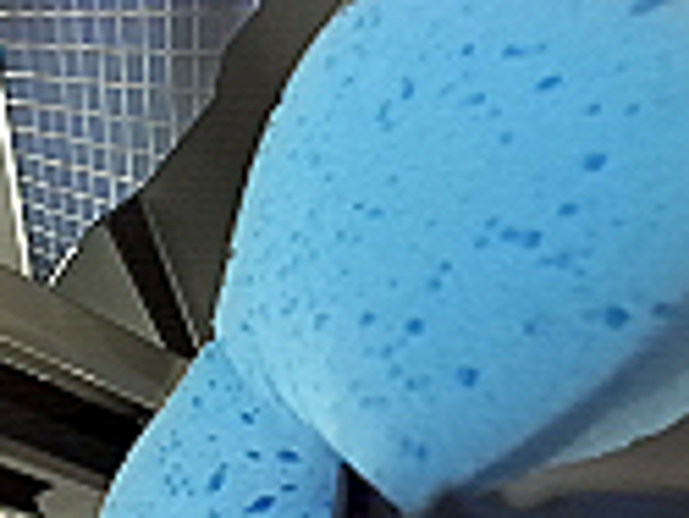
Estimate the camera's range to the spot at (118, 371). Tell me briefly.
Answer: About 229 mm.
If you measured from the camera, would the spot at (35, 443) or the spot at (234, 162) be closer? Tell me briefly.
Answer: Closer: the spot at (35, 443)
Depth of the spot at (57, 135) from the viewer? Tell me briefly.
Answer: Depth: 884 mm.
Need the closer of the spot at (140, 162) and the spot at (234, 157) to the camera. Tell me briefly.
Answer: It looks like the spot at (234, 157) is nearer.
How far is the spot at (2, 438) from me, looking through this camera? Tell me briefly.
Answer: Somewhere near 194 mm.
